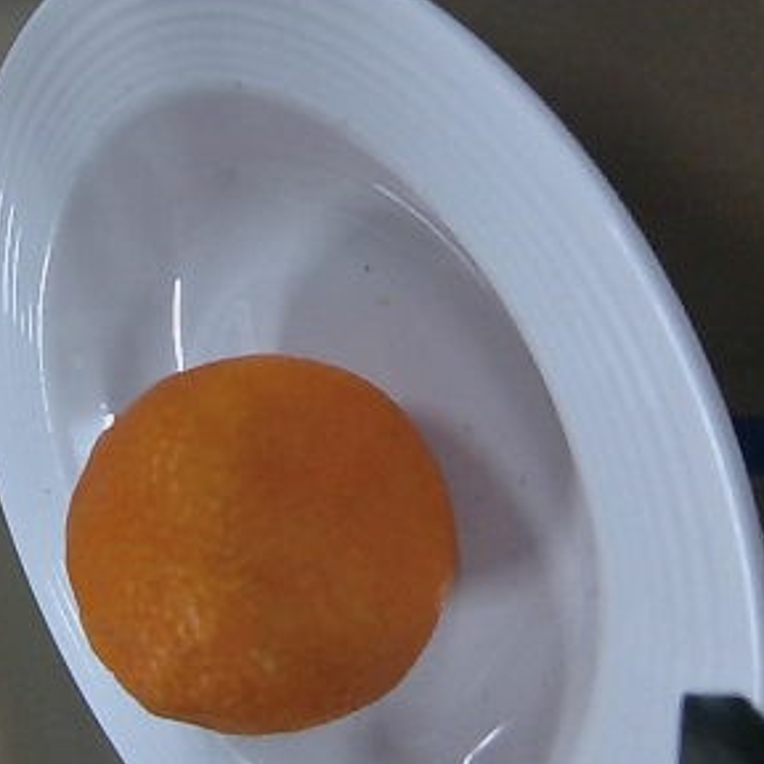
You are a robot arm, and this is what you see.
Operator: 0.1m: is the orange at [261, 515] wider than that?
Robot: no
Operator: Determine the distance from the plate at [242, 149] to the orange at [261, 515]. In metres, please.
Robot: 0.08m
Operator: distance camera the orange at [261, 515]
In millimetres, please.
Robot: 209mm
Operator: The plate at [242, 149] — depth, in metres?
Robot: 0.25m
